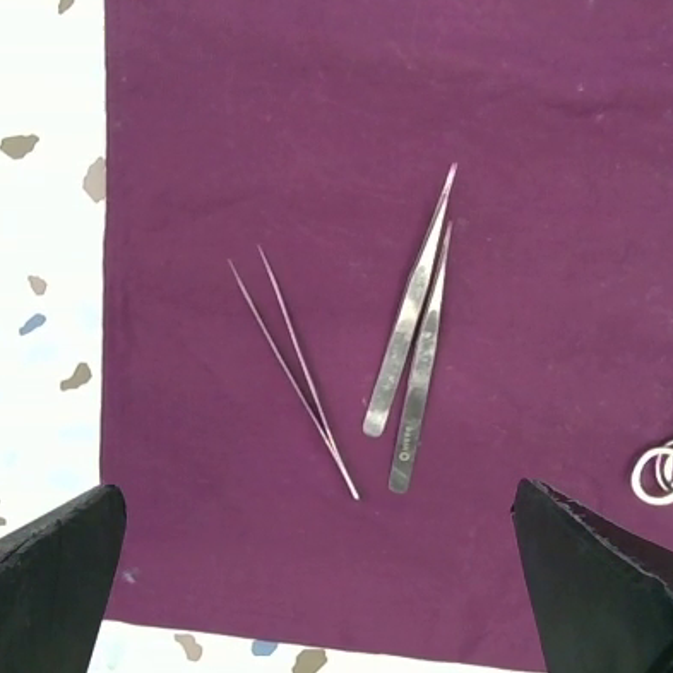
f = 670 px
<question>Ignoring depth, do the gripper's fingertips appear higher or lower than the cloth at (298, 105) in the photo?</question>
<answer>lower</answer>
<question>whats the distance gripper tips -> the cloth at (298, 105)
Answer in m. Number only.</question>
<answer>0.214</answer>
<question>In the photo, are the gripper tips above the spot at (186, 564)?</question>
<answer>yes</answer>
